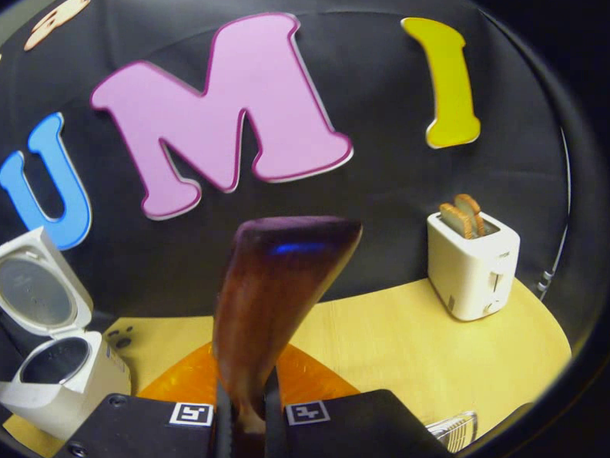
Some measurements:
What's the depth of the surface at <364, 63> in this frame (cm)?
29.5
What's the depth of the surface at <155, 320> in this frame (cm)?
60.0
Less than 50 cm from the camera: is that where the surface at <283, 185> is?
yep
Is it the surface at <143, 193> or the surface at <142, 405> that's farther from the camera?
surface at <143, 193>
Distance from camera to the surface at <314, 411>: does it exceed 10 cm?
nope
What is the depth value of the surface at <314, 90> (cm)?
30.8
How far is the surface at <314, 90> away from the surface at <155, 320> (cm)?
76.8
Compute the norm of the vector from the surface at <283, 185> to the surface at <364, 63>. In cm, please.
26.6
